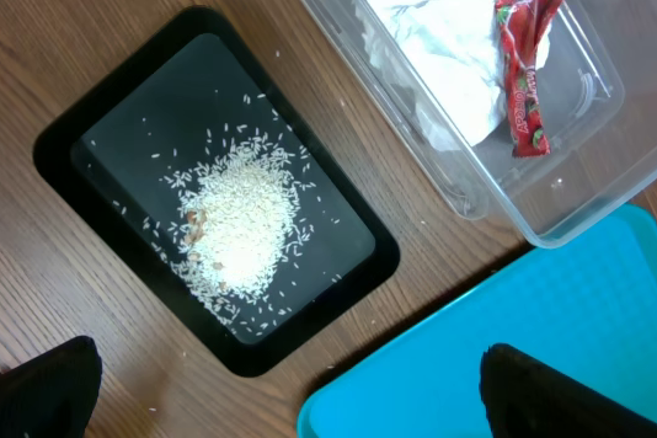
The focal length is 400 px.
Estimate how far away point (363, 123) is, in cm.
35.9
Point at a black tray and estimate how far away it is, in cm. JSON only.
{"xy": [156, 118], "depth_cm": 34.4}
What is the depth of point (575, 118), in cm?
37.1
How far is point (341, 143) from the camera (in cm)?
36.2
